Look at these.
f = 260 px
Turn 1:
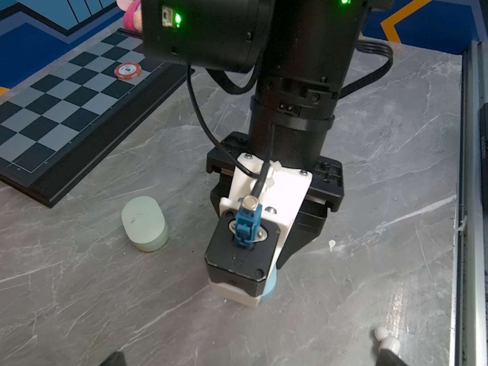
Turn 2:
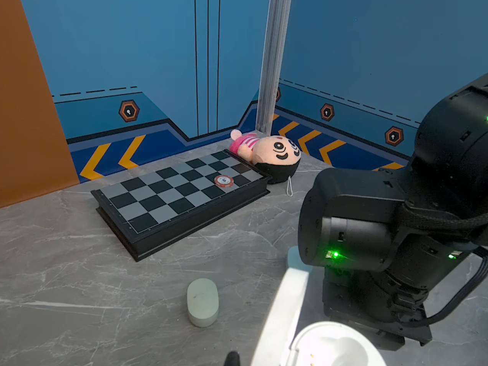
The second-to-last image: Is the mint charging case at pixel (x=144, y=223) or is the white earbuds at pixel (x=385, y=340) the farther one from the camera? The mint charging case.
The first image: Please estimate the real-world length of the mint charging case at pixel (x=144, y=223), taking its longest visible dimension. 6.2 cm.
